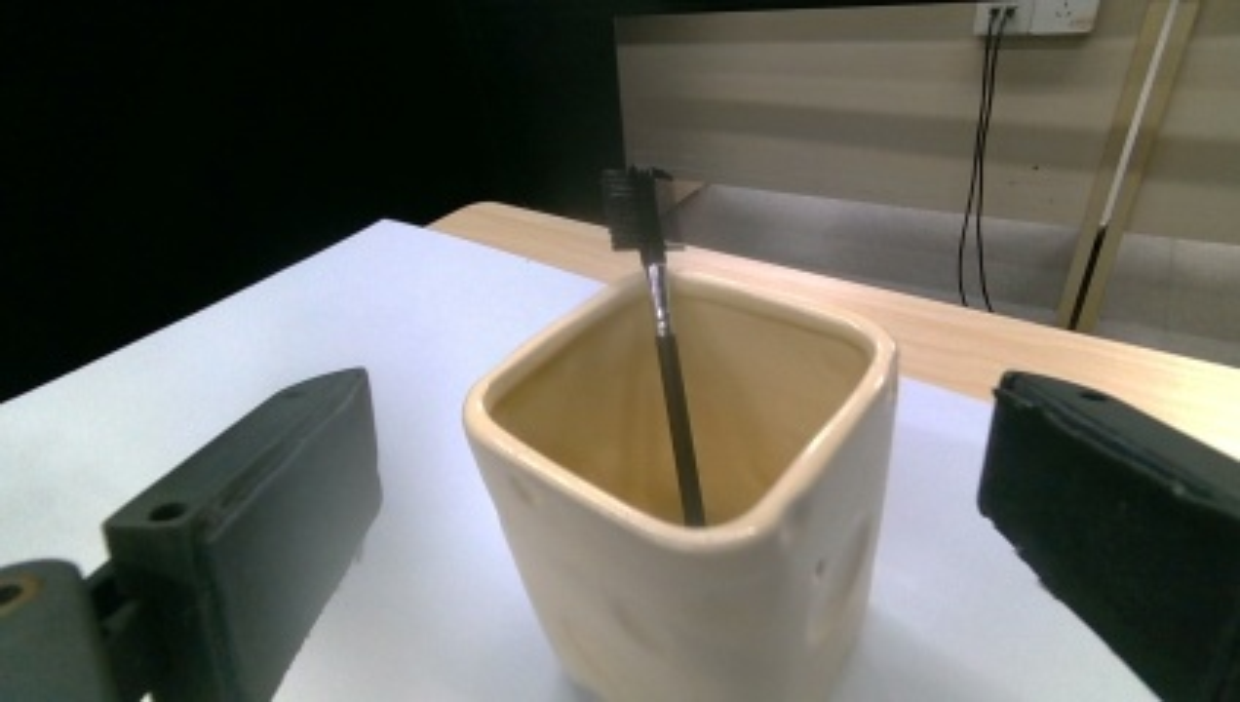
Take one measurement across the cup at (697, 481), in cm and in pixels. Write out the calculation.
Actual size ≈ 9.8 cm
Endpoints: (472, 449), (880, 507)
Apparent size = √((880 - 472)² + (507 - 449)²) = 412 px
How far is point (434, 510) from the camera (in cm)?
27.0
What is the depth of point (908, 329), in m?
0.355
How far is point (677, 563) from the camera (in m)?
0.110
